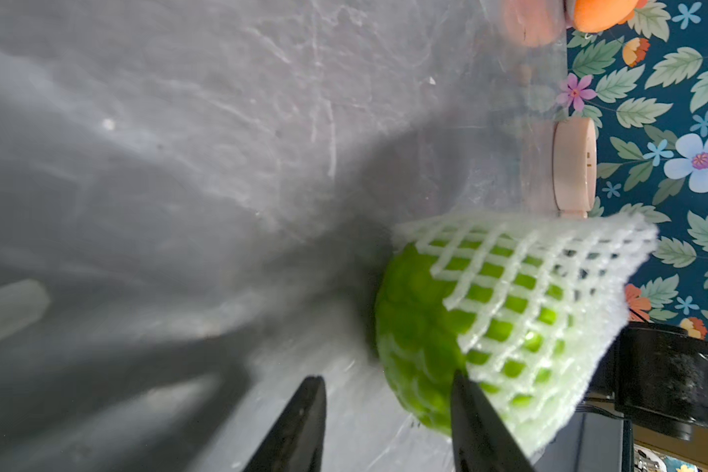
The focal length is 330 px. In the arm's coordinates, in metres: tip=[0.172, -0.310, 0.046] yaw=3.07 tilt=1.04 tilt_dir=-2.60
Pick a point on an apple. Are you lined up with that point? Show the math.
Apple: pixel (413, 317)
Spot straight below the gripper: (308, 362)
Gap right in the image ≈ 0.017 m
Gap up in the image ≈ 0.016 m
Image right, in the arm's axes = (cos(yaw), sin(yaw)) = (cos(3.07), sin(3.07)) = (-0.997, 0.072)
Image up, in the arm's axes = (-sin(yaw), cos(yaw)) = (-0.072, -0.997)
Move = gap right × image right + gap up × image up = 0.017 × (-0.997, 0.072) + 0.016 × (-0.072, -0.997) = (-0.018, -0.015) m
Goal = tip + move = (0.172, -0.310) + (-0.018, -0.015) = (0.154, -0.325) m
Length of the move = √((-0.018)² + (-0.015)²) = 0.023 m
Lined up (within 0.02 m)? 0.023 ≥ 0.02, so no
